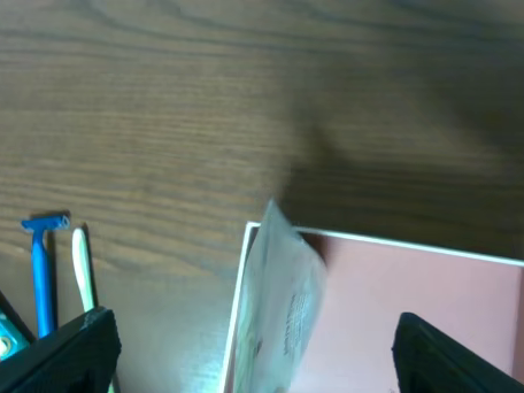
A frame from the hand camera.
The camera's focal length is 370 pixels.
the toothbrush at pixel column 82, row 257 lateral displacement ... left: 15 cm
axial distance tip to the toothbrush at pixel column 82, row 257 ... 20 cm
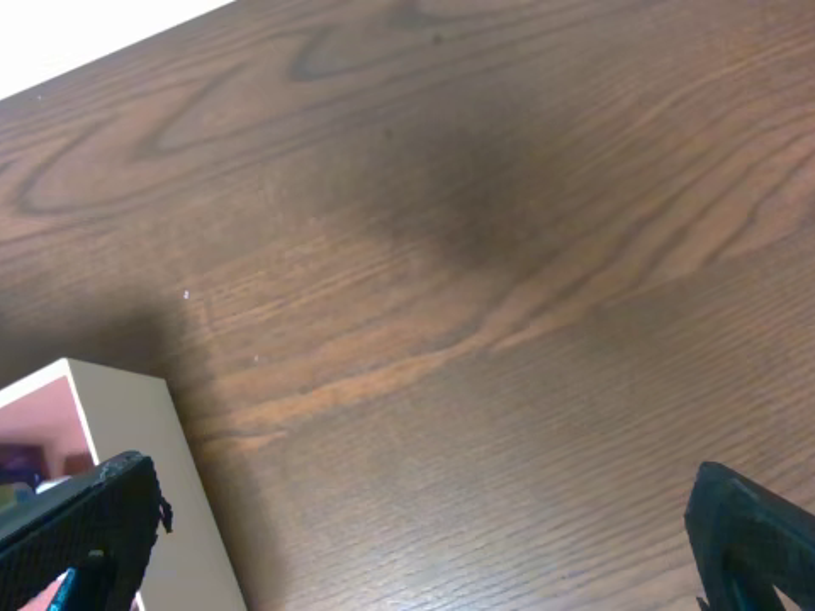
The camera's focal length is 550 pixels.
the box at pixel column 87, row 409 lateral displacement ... left: 17 cm
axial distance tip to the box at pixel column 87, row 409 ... 16 cm
